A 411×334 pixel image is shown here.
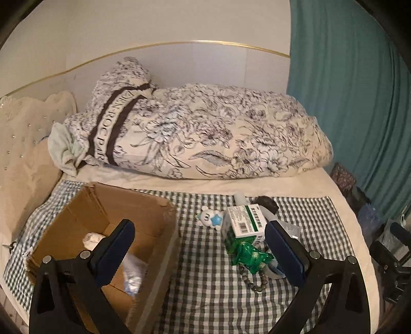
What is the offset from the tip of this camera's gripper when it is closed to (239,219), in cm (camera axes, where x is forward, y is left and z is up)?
(18.1, -8.3, -5.5)

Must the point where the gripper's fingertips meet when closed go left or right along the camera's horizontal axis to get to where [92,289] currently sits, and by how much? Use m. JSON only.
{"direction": "left", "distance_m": 0.044}

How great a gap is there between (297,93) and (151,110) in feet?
3.758

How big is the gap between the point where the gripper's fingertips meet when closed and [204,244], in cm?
26.2

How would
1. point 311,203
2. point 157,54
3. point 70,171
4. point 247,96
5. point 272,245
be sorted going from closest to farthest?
point 272,245 < point 311,203 < point 70,171 < point 247,96 < point 157,54

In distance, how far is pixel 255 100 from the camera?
0.667m

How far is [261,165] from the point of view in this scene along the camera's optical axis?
1.695 ft

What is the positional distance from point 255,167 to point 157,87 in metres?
0.817

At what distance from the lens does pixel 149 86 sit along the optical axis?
2.484 feet

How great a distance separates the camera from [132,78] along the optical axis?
647 millimetres

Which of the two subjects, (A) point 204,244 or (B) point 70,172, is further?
(B) point 70,172

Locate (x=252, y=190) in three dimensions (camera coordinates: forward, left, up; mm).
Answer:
(512, -177, -48)

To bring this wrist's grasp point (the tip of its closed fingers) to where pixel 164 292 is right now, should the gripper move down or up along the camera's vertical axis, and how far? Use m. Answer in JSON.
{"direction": "down", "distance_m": 0.170}

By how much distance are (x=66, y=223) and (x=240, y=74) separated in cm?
124.0

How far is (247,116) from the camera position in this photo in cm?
64.8

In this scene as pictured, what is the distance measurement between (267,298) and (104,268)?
13.28 inches

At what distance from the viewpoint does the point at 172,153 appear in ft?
1.628

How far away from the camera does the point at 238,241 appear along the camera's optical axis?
295 millimetres

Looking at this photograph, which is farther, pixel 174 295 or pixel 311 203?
pixel 311 203

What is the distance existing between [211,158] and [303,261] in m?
0.454

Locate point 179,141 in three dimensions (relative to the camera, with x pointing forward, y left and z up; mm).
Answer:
(500, 63, 111)

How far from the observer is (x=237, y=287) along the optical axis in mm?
267

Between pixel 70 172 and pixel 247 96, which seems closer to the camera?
pixel 70 172

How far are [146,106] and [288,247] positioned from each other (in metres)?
0.610

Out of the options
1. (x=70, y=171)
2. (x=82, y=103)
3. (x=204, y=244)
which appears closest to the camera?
(x=204, y=244)

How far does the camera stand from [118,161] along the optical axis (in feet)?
1.641

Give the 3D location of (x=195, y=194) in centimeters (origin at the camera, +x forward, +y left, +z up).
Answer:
(48.6, 1.3, -5.5)
